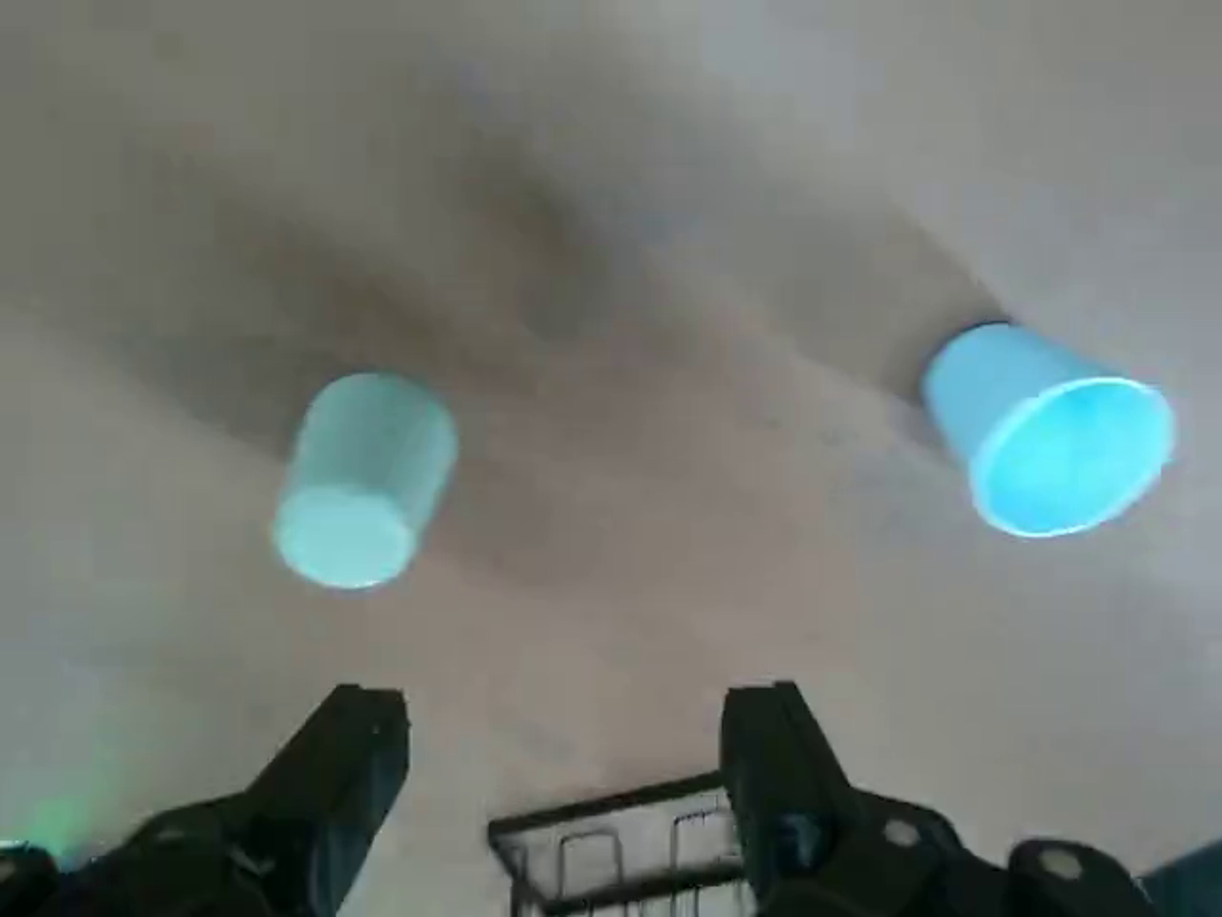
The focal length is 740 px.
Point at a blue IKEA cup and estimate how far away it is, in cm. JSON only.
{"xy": [1058, 438], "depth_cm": 33.6}
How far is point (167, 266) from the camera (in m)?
0.325
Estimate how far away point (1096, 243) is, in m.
0.335
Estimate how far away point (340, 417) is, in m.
0.330
